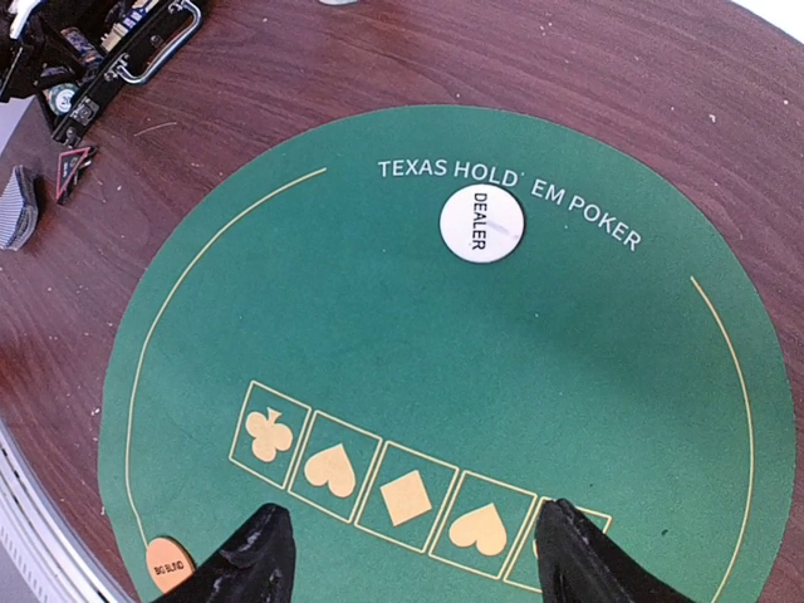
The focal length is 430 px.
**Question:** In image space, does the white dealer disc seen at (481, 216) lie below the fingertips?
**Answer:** no

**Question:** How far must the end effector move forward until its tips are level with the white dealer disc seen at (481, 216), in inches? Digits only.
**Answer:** 6.8

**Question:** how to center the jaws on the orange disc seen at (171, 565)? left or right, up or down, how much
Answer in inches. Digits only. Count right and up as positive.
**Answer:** (-6.6, -7.0)

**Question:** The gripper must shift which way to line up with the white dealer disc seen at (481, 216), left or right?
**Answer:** right

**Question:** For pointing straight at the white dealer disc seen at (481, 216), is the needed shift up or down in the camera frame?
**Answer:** up

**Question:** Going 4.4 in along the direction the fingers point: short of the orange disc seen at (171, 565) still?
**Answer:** no

